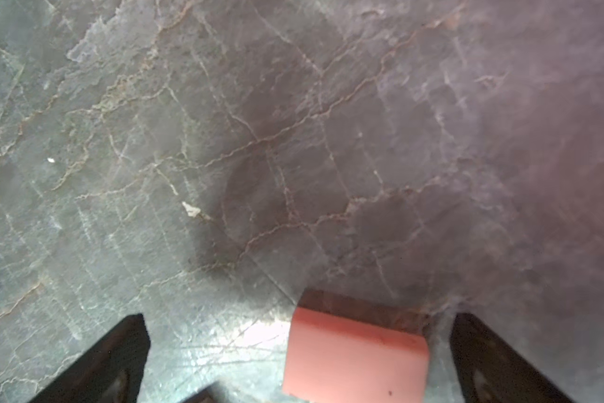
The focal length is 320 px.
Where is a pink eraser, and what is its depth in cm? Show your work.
Pixel: (355, 366)
Edge pixels: (287, 352), (425, 385)
Size in pixels = √((425 − 287)² + (385 − 352)²) = 142 px
Actual size ≈ 4.4 cm
Distance = focal length × actual size ÷ size in pixels = 320 × 4.4 ÷ 142 = 9.9 cm
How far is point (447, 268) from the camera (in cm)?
10.4
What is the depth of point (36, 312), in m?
0.133
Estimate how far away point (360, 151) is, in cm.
10.6
